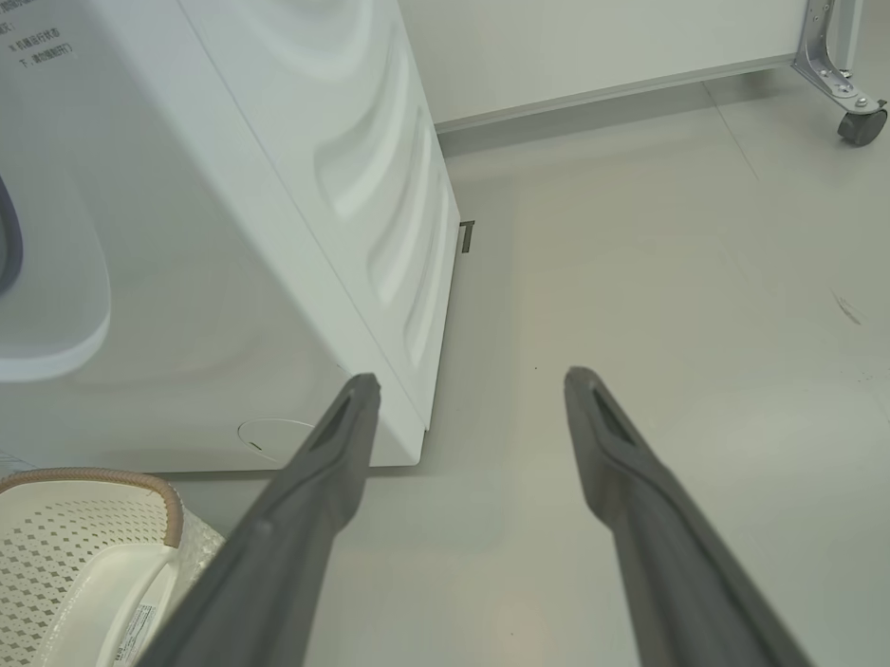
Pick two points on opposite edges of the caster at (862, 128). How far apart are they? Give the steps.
Actual size ≈ 6.1 cm
Endpoints: (838, 132), (884, 126)
Size in pixels = √((884 - 838)² + (132 - 126)²) = 46 px
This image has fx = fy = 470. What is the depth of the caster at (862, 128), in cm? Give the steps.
Distance from the camera = focal length × actual size / size in pixels = 470 × 6.1 / 46 = 62.3 cm
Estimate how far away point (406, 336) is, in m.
0.455
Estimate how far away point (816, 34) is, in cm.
71.3
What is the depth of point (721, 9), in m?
0.687
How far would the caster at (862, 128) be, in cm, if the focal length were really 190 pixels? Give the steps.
Distance from the camera = focal length × actual size / size in pixels = 190 × 6.1 / 46 = 25.2 cm
